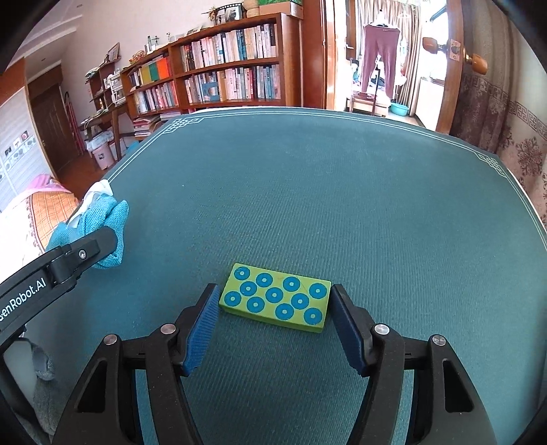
Point (202,398) is at a depth of 8.5 centimetres.
The range from the camera to point (186,100) is 120.4 centimetres.
Weighing point (292,302) against point (142,198) for camera distance, the nearer is point (292,302).
The distance between the camera and point (453,261) comes out to 12.5 centimetres.
The z-distance from the camera to point (153,268) is 14.5 centimetres.
The actual distance between point (292,302) and point (202,398) is close to 7.8 centimetres.
Seen from the camera, point (278,225) lies at a depth of 16.4 centimetres.
Going straight from point (278,225) to point (153,268) covers 10.7 centimetres.
